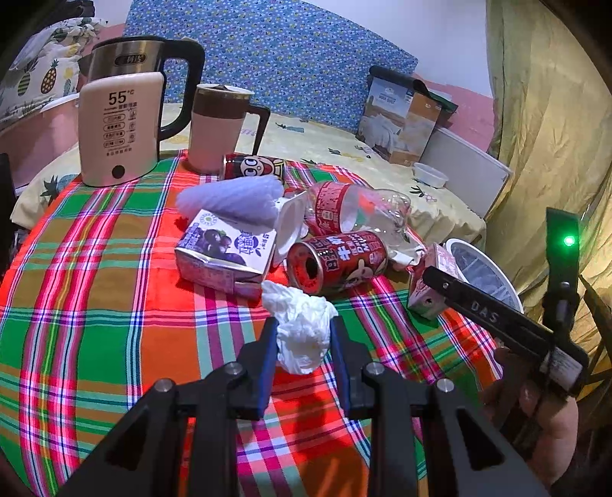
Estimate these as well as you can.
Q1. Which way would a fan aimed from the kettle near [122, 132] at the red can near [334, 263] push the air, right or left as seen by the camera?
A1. right

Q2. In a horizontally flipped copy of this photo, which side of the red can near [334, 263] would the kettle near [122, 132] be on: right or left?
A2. right

